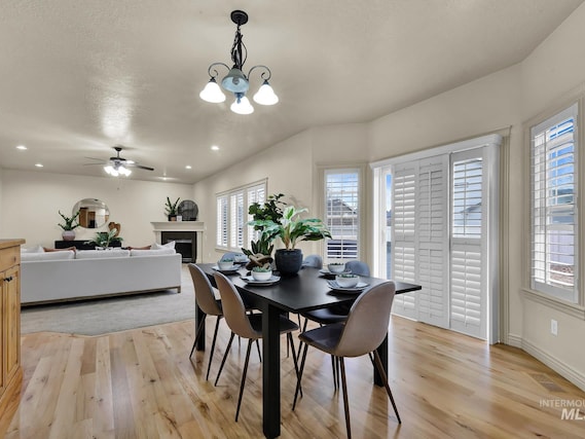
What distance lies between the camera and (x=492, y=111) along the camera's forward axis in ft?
10.1

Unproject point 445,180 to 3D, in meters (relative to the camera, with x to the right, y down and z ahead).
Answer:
(1.66, -0.42, 3.39)

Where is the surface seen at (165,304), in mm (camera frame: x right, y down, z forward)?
(-1862, 1245, 4511)

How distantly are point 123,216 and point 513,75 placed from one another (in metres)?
9.24

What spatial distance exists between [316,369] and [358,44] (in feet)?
8.66

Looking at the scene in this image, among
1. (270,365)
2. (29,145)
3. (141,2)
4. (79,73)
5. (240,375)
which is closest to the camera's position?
(270,365)

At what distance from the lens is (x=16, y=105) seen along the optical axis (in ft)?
12.0

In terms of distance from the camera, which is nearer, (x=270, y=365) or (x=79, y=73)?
(x=270, y=365)

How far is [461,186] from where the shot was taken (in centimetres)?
329

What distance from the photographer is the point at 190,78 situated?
10.1 feet

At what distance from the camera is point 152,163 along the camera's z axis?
23.0 feet

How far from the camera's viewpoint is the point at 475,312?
124 inches

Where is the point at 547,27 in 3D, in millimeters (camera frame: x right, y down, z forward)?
(1942, -1465, 2382)

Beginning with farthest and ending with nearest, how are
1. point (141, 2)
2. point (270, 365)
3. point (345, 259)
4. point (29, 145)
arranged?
1. point (29, 145)
2. point (345, 259)
3. point (141, 2)
4. point (270, 365)

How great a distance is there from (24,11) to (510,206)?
4189 millimetres

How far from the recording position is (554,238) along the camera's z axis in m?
2.48

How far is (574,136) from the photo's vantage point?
2.28m

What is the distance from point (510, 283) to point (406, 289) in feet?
5.64

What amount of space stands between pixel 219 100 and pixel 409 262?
9.31 ft

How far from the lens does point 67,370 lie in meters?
2.45

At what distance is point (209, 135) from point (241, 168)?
190 centimetres

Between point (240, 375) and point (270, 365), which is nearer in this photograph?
point (270, 365)
